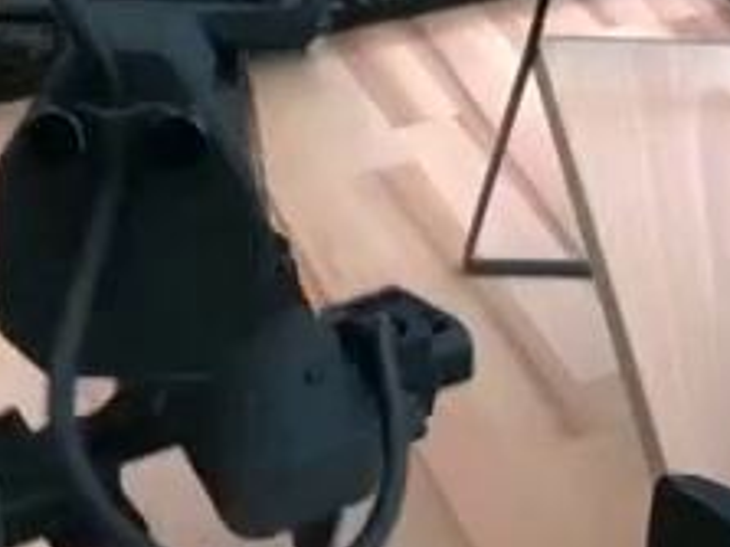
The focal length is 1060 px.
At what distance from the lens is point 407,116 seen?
0.667m

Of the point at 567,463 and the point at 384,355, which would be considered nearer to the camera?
the point at 384,355

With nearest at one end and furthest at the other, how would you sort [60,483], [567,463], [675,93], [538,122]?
[60,483], [675,93], [567,463], [538,122]

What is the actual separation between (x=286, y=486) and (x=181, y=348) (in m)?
0.062

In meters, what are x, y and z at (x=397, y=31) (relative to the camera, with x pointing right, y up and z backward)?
(0.019, 0.162, -0.729)

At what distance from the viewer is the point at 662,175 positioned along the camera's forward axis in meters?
0.428

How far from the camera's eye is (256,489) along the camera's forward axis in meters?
0.277

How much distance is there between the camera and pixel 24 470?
0.294 m

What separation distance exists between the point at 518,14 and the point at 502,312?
0.276 meters

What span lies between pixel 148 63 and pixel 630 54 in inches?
12.18

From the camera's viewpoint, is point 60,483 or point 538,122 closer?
point 60,483

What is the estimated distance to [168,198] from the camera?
0.724 ft

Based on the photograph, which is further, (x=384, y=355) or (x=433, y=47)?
(x=433, y=47)

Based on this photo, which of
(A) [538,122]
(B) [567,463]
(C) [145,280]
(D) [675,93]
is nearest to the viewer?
(C) [145,280]

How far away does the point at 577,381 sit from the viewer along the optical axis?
21.31 inches

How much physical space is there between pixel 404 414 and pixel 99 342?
3.76 inches

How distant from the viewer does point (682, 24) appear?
77.6cm

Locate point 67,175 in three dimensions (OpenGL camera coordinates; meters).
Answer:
(-0.062, 0.020, -0.217)

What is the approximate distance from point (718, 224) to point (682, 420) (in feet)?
0.316

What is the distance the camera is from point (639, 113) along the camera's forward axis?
0.451 m

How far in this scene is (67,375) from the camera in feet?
0.729

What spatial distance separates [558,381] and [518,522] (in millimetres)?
86

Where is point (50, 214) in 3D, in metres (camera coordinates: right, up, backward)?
(-0.067, 0.013, -0.220)
